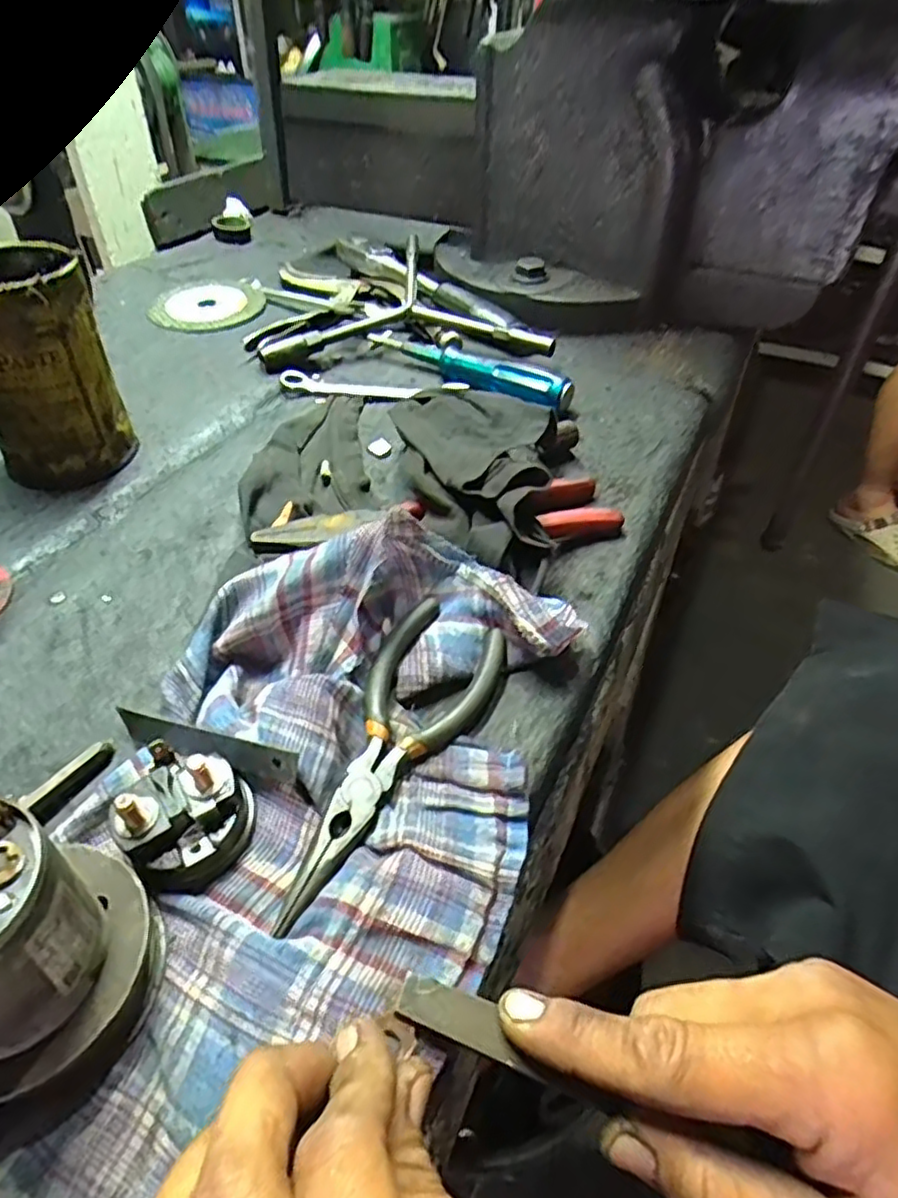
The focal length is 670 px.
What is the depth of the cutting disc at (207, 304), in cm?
60.3
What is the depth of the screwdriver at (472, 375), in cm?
50.0
